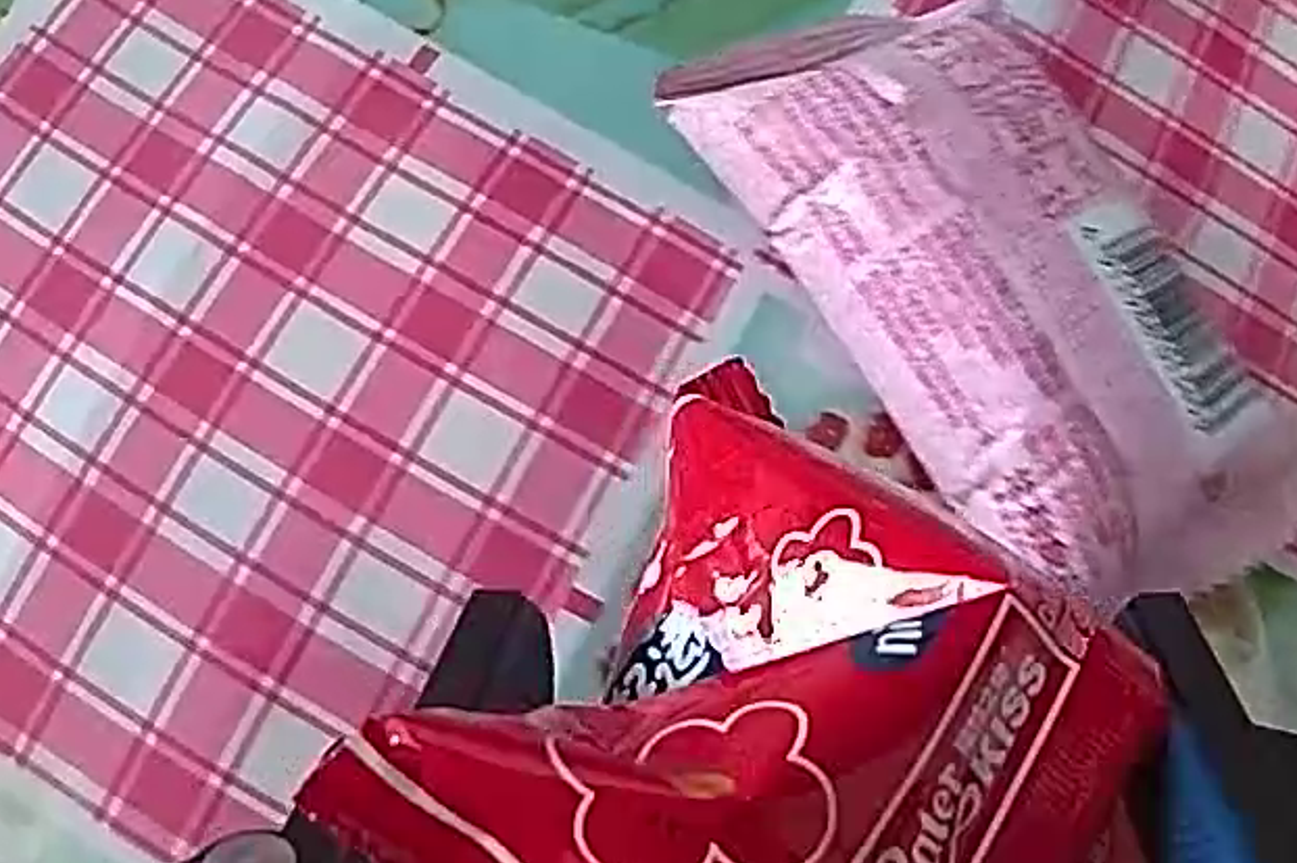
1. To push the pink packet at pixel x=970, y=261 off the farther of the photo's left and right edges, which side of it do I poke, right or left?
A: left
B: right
B
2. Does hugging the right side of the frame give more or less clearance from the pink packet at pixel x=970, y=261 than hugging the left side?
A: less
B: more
A
